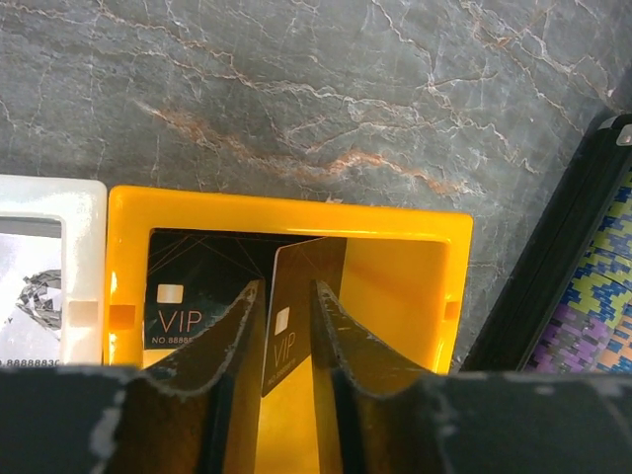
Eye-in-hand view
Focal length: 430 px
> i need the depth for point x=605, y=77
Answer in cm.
27.9 cm
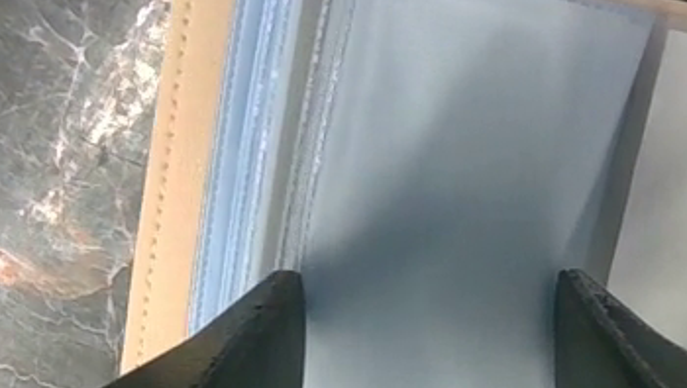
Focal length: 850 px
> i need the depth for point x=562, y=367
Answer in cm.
13.1 cm
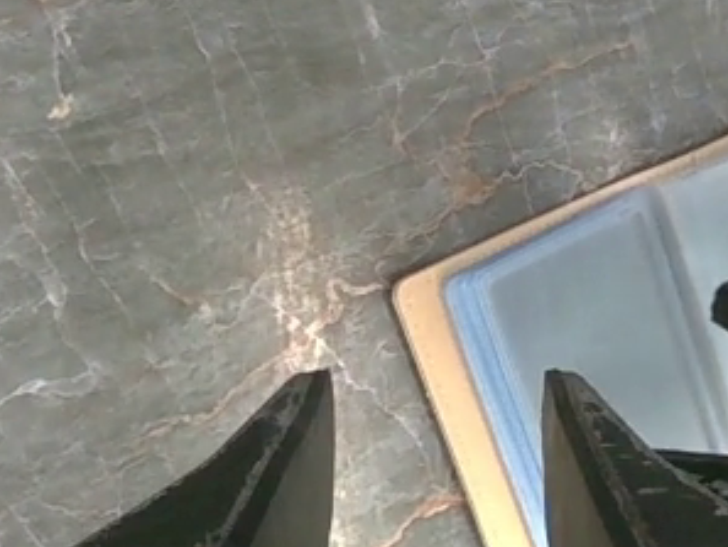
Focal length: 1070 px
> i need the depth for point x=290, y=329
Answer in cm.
27.5 cm
